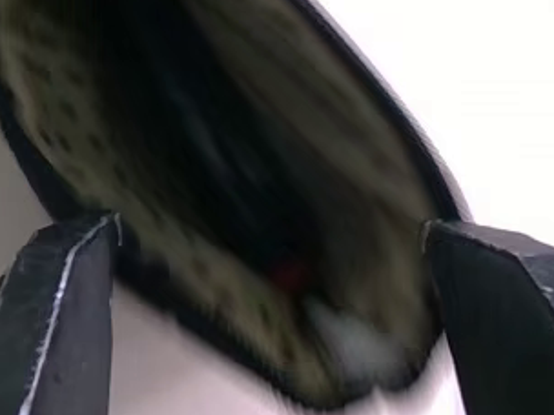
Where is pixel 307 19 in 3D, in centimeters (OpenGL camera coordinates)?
(0.5, 3.1, -11.7)

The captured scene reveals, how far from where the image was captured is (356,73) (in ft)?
0.37

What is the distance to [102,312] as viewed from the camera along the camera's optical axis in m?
0.09

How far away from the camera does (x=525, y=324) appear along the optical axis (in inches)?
2.98

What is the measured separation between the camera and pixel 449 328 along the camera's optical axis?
0.10 m

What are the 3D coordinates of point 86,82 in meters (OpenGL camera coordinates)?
(-0.041, 0.027, -0.150)

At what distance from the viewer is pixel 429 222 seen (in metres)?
0.12

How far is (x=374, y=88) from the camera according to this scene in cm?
11.1

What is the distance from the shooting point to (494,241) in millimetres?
89

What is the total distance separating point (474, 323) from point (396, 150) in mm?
30

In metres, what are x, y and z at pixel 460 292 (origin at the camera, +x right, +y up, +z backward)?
(0.023, -0.011, -0.095)

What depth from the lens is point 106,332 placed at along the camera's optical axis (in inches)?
3.55

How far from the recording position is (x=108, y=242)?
97 millimetres

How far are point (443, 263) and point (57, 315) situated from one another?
5.5 centimetres
